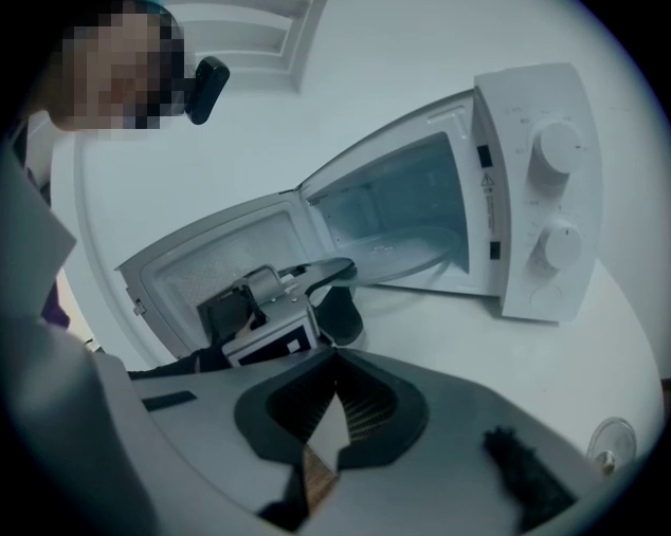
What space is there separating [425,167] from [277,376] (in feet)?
1.562

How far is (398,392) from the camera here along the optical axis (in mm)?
54

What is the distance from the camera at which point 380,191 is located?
0.452 m

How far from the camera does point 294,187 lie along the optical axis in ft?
1.026

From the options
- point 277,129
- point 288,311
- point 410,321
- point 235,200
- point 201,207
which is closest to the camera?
point 288,311

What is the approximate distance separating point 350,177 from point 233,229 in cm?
21.1

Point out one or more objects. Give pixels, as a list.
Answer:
- white table (527,357)
- plate (411,261)

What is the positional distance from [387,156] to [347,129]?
519 mm

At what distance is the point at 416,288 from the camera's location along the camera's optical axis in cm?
24.3

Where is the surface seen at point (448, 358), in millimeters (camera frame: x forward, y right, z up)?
(143, 127, -103)

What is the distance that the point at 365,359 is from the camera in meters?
0.085

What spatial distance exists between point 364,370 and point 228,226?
0.276m

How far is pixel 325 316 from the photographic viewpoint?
17.4cm

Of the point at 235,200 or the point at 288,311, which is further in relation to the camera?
the point at 235,200

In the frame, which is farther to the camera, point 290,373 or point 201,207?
point 201,207

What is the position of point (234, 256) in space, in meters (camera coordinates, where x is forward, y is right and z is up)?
(0.250, -0.174, 0.020)

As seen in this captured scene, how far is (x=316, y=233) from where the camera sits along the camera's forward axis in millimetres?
346

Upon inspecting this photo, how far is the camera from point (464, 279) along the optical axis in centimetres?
18.0
